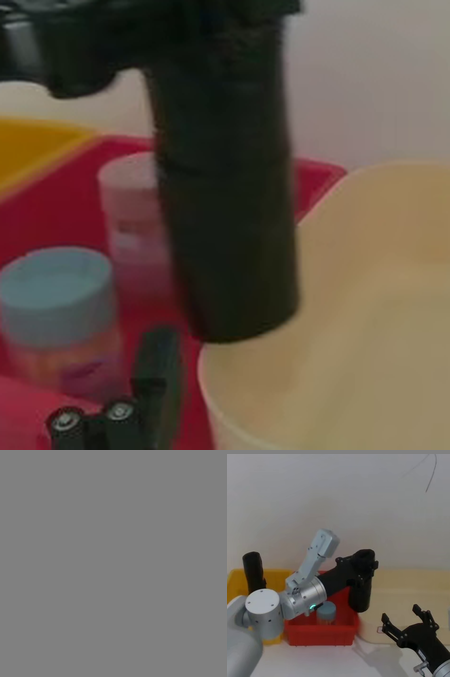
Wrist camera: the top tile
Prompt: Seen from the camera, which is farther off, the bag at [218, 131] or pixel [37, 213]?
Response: pixel [37, 213]

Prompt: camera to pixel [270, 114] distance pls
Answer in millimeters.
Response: ~239 mm

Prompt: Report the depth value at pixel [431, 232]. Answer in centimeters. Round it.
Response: ~44 cm

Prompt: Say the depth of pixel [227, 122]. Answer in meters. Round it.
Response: ~0.23 m

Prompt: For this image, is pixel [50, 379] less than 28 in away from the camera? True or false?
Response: true

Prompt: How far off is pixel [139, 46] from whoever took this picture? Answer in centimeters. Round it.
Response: ~21 cm

